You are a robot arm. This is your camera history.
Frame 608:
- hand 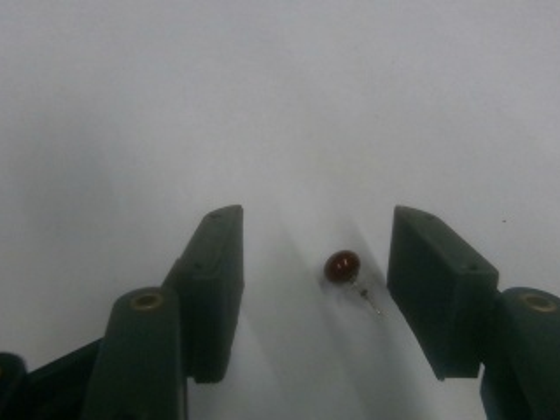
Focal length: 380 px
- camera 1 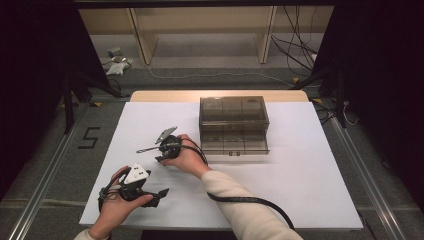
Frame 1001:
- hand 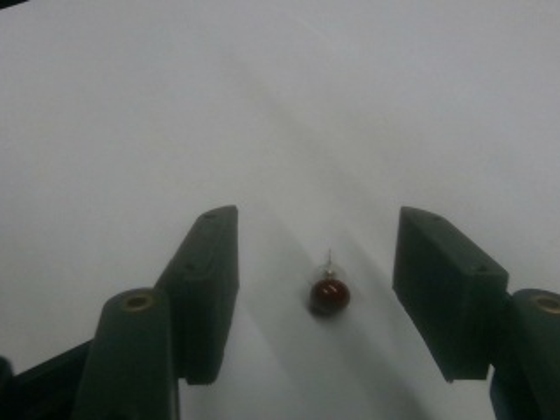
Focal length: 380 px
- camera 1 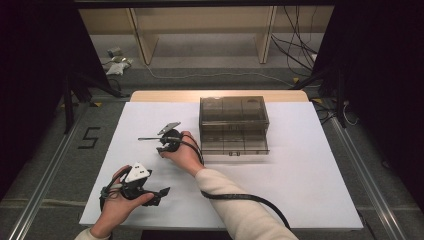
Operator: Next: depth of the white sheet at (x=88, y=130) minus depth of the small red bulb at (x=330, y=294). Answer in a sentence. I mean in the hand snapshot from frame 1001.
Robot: The white sheet at (x=88, y=130) is farther from the camera than the small red bulb at (x=330, y=294) by 4 centimeters.
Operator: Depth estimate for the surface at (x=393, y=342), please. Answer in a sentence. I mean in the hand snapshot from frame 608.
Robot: The camera sees the surface at (x=393, y=342) at a depth of 11 centimeters.
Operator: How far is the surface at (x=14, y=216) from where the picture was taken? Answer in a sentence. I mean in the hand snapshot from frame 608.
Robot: The depth at the surface at (x=14, y=216) is 12 centimeters.
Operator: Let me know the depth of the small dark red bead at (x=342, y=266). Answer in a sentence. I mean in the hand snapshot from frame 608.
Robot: In camera coordinates, the small dark red bead at (x=342, y=266) has a depth of 11 centimeters.
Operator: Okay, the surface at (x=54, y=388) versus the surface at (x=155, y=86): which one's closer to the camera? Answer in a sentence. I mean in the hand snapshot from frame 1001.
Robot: Between the surface at (x=54, y=388) and the surface at (x=155, y=86), the one more in the foreground is the surface at (x=54, y=388).
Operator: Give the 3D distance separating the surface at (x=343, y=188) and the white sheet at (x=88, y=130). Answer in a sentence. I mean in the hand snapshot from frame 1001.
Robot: A string stretched from the surface at (x=343, y=188) to the white sheet at (x=88, y=130) would measure 10 centimeters.
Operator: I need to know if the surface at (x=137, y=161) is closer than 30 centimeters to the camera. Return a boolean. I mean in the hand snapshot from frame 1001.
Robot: True
